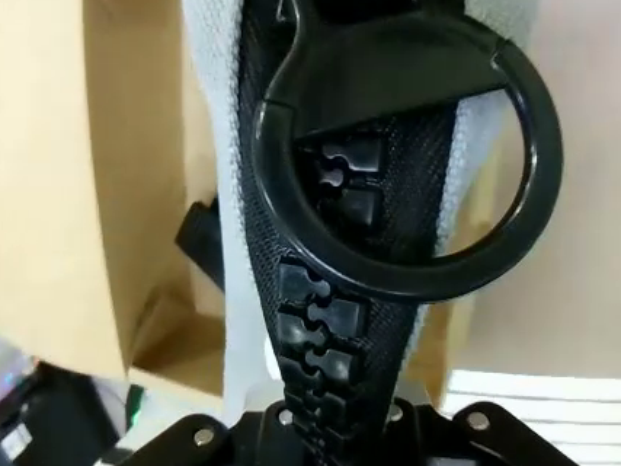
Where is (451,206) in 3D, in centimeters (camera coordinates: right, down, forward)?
(2.0, -0.4, 7.4)

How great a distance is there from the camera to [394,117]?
0.07 metres

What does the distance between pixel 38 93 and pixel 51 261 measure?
0.319ft

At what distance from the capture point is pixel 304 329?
8.2cm

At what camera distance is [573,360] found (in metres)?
0.30

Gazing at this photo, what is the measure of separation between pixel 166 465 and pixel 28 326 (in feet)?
0.86

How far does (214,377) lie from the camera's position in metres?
0.30

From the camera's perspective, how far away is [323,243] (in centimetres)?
7.0

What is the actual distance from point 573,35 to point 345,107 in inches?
8.72

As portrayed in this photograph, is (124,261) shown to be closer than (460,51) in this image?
No

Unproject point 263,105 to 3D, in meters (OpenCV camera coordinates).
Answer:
(-0.006, -0.017, 0.068)

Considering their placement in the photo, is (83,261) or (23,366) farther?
(23,366)

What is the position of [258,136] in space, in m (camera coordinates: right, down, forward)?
(-0.007, -0.013, 0.069)

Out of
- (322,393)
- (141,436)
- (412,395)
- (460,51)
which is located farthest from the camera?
(141,436)

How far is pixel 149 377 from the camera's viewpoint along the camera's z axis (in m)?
0.29

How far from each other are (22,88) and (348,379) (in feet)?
0.81

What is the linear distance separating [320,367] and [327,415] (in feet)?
0.04

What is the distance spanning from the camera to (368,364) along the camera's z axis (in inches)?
3.28

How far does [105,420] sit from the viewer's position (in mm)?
2036

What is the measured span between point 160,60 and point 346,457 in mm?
254

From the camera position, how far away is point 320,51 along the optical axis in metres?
0.07

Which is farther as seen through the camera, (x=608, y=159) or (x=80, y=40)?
(x=608, y=159)

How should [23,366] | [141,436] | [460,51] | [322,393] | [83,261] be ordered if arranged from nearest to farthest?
[460,51]
[322,393]
[83,261]
[141,436]
[23,366]
